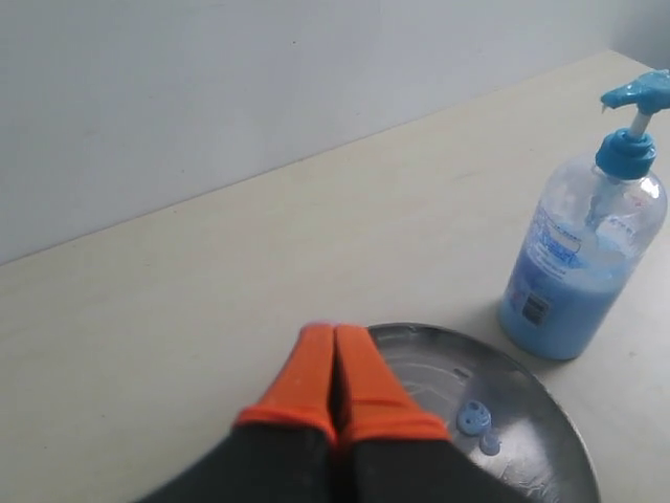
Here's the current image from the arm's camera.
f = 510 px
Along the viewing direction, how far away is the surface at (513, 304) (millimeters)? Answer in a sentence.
The surface at (513, 304) sits 473 millimetres from the camera.
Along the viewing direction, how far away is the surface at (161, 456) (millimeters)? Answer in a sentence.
The surface at (161, 456) sits 419 millimetres from the camera.
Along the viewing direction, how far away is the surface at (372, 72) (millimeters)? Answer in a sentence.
The surface at (372, 72) sits 657 millimetres from the camera.
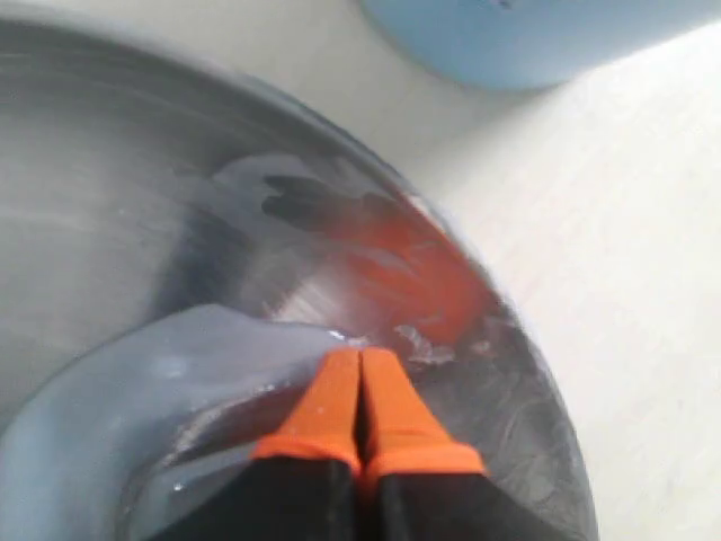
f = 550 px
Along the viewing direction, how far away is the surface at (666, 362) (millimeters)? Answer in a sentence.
The surface at (666, 362) sits 156 millimetres from the camera.
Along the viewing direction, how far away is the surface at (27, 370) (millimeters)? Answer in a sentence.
The surface at (27, 370) sits 114 millimetres from the camera.
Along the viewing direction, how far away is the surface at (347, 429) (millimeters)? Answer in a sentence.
The surface at (347, 429) sits 85 millimetres from the camera.
